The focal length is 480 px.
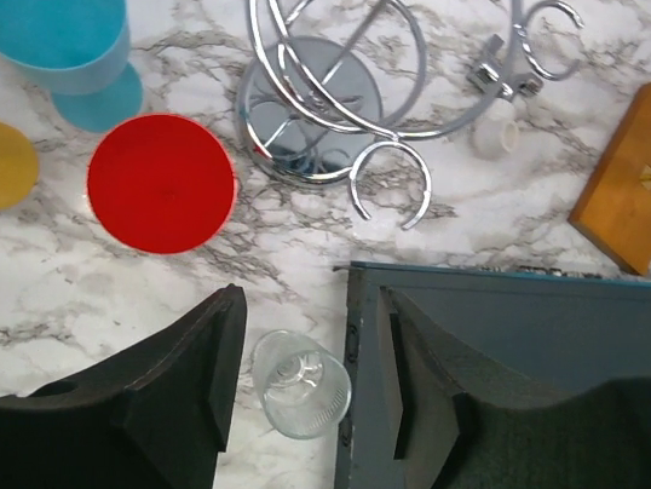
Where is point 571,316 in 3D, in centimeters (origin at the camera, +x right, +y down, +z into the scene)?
(26.6, 7.8, 50.7)

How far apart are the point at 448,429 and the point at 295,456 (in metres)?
0.446

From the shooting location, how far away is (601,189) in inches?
21.65

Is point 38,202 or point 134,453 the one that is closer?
point 134,453

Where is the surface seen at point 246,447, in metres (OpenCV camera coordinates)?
(-0.076, 0.194, 0.454)

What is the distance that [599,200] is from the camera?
1.800 ft

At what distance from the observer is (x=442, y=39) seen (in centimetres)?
51.3

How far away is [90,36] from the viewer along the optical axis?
0.303 m

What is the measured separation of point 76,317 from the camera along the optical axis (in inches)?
16.28

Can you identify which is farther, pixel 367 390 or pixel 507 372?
pixel 367 390

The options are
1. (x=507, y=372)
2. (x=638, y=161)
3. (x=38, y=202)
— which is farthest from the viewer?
(x=638, y=161)

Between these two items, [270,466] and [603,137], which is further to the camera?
[603,137]

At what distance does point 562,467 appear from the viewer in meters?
0.040

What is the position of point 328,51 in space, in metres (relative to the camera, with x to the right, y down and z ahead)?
(0.003, -0.187, 0.457)

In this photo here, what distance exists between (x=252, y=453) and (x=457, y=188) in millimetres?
345

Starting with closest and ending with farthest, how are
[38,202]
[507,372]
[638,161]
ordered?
[507,372] → [38,202] → [638,161]

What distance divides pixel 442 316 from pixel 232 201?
264mm

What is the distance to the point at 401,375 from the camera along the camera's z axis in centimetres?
10.7

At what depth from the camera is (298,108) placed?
0.273 metres

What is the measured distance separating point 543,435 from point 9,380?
46.7cm

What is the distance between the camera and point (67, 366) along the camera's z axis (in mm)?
412

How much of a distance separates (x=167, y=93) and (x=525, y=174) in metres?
0.396
